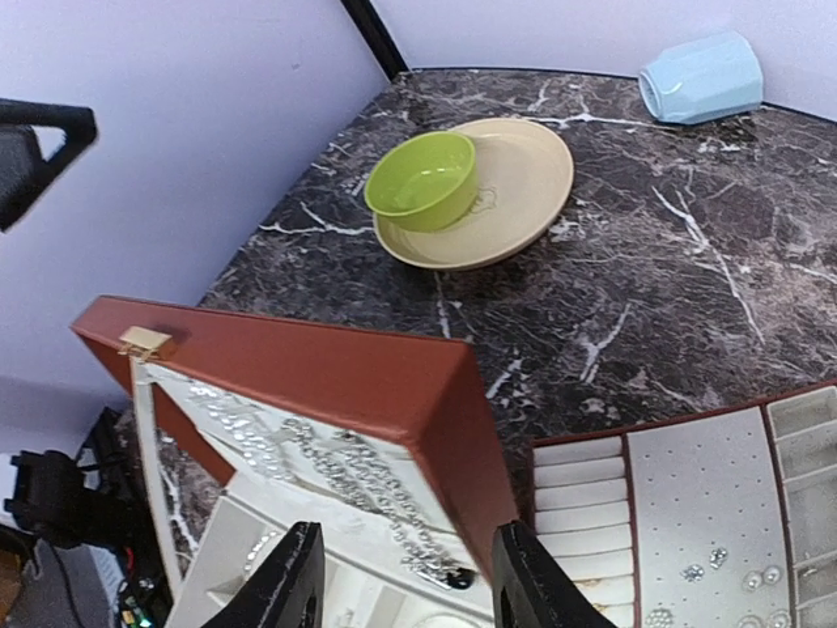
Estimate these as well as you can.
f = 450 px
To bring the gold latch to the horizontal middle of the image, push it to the right.
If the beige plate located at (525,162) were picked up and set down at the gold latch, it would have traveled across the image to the left.
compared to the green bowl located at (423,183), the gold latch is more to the left in this shot.
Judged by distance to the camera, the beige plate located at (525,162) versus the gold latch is farther.
